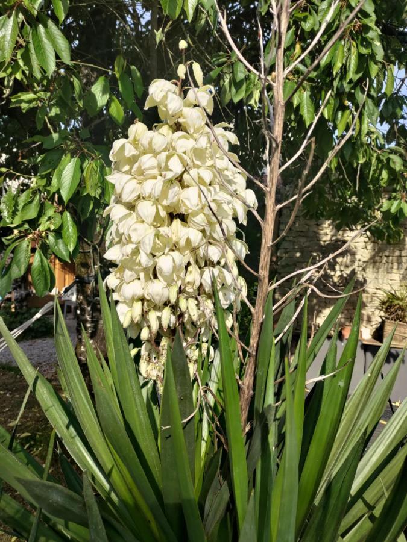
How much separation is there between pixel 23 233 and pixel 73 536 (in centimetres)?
121

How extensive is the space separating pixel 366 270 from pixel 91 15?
15.7 feet

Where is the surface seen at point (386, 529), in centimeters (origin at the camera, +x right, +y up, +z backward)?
(31, -44, -78)

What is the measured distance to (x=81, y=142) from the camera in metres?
1.83

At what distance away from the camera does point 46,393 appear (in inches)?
45.0

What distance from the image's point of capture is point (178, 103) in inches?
40.4

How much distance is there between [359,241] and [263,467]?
6087 millimetres

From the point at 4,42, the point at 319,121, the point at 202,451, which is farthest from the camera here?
the point at 319,121

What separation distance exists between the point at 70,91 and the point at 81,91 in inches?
2.0

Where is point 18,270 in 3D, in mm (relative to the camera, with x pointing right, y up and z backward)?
(-673, 3, -1669)

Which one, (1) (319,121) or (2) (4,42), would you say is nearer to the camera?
(2) (4,42)

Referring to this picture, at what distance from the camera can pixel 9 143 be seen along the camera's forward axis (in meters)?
3.47

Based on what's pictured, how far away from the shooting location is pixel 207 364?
1166mm

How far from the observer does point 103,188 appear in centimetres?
187

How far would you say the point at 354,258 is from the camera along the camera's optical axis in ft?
21.4

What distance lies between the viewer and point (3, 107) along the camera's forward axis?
2.80 m

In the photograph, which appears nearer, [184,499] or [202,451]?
[184,499]

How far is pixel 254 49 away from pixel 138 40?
0.88 meters

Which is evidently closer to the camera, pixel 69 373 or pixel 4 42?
pixel 69 373

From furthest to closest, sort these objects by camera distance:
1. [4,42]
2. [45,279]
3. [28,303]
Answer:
[28,303] > [45,279] > [4,42]

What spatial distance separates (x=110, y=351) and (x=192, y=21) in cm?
251

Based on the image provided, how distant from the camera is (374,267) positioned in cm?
641

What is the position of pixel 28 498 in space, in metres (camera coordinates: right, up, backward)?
(-0.33, -0.43, -0.85)
